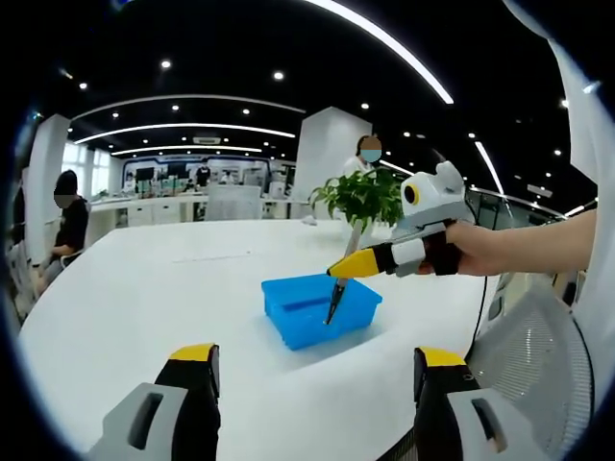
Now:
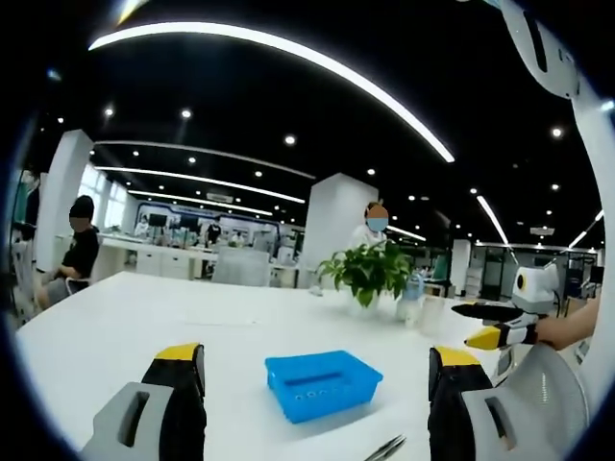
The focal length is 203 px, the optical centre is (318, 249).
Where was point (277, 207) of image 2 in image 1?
[266, 144]
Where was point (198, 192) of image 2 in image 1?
[184, 138]
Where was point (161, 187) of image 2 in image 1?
[146, 141]
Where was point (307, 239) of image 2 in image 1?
[297, 173]
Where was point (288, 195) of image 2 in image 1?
[278, 130]
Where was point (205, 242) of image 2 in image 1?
[194, 186]
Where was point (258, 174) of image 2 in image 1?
[246, 112]
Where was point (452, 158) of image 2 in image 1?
[451, 100]
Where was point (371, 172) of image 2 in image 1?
[365, 106]
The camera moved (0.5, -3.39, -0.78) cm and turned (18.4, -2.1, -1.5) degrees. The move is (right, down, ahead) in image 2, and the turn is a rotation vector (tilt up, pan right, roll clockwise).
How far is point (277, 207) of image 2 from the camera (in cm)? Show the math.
Same point in image 1: (266, 144)
Lens distortion: too large to triangulate
Estimated depth ≈ 501.1 cm
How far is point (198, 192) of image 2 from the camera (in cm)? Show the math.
Same point in image 1: (184, 138)
Lens distortion: too large to triangulate
Estimated depth ≈ 460.3 cm
